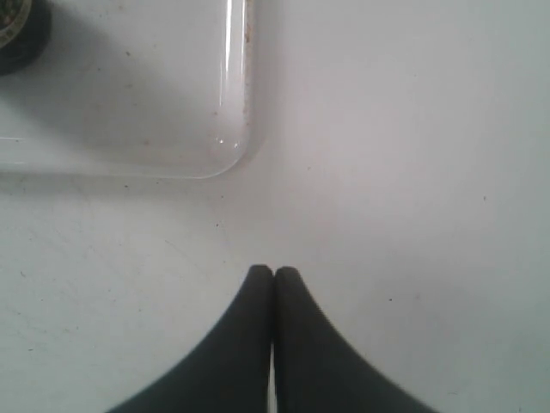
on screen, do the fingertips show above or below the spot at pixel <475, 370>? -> above
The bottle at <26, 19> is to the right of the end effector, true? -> no
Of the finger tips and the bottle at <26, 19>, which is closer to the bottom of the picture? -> the finger tips
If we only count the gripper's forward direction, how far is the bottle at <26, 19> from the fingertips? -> 0.125 m
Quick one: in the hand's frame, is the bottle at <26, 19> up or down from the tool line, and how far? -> up: 0.076 m
